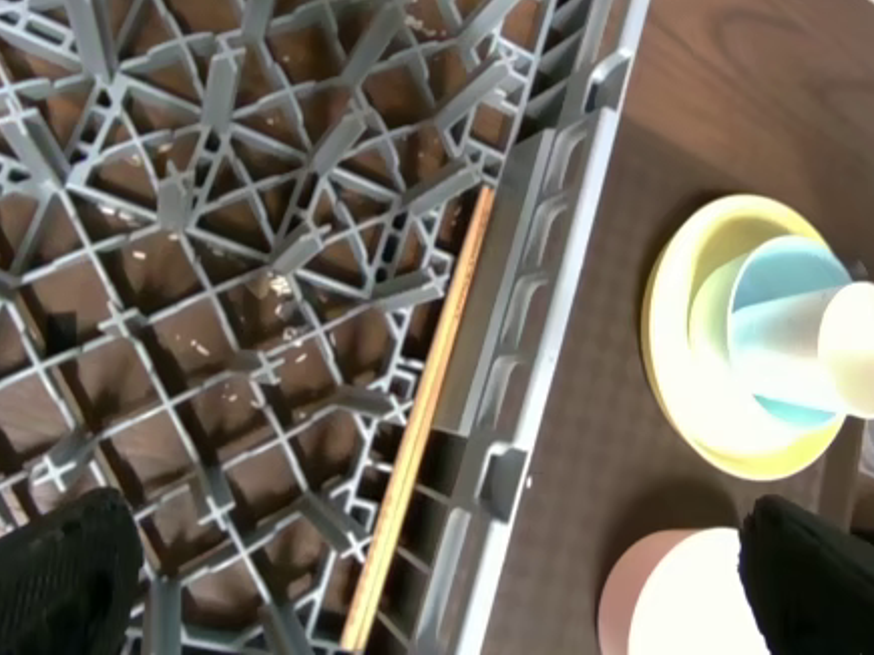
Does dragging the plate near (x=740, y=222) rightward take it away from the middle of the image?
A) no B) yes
B)
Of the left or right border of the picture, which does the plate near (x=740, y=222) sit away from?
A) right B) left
B)
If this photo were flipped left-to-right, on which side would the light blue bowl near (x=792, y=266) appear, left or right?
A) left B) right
A)
